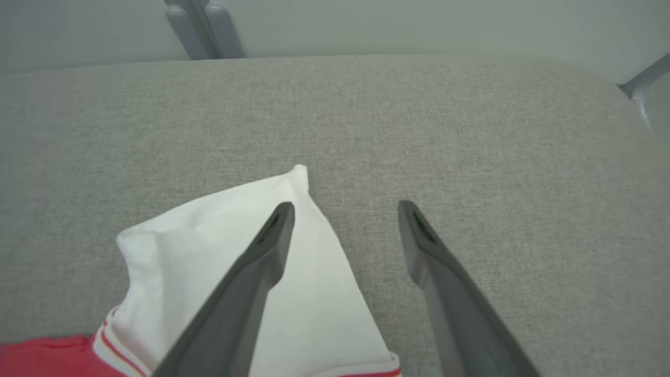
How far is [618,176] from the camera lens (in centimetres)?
20.0

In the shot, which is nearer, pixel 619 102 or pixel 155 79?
pixel 155 79

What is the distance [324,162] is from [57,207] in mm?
179

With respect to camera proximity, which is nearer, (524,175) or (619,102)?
(524,175)

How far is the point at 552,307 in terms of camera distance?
15.8 cm

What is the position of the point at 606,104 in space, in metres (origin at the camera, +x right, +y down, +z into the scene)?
(0.258, -0.079, 0.234)

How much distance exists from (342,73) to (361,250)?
0.495 ft

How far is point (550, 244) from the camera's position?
17.3 centimetres

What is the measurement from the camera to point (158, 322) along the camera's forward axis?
128 mm

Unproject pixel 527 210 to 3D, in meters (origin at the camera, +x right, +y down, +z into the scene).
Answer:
(0.137, 0.016, 0.181)

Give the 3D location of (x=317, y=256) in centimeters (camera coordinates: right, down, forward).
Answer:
(-1.0, 4.2, 15.8)

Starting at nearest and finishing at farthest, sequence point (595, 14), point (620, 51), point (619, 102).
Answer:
1. point (619, 102)
2. point (595, 14)
3. point (620, 51)

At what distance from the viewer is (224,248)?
0.484 feet

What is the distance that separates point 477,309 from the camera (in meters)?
0.062

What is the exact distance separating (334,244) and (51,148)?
218 millimetres

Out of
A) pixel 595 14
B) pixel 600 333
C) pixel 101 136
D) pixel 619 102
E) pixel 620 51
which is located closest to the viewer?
pixel 600 333

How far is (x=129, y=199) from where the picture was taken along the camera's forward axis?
166 millimetres

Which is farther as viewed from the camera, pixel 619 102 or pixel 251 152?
pixel 619 102

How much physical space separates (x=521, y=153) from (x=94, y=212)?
1.002ft

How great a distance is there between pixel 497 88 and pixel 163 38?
0.567m

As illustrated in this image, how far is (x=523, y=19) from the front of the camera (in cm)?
45.1

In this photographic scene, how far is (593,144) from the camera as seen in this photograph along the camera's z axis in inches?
8.25

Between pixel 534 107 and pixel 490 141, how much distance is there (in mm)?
64
